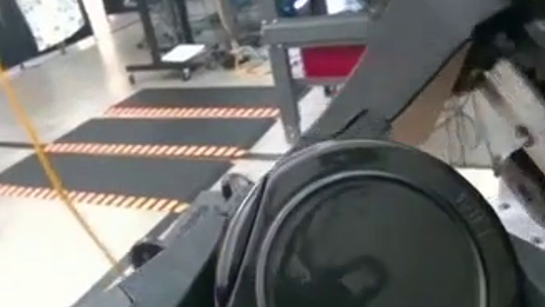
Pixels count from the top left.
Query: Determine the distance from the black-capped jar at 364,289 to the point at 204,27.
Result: about 15.7 ft
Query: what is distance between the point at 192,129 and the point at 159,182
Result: about 2.1 ft
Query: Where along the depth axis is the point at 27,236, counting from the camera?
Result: about 8.2 ft
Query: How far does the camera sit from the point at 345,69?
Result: about 7.8 ft
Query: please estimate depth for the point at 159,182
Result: about 8.9 ft
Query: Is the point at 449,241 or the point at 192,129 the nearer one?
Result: the point at 449,241
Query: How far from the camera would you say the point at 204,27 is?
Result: about 15.4 ft
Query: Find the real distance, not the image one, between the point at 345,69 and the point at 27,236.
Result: about 5.3 ft
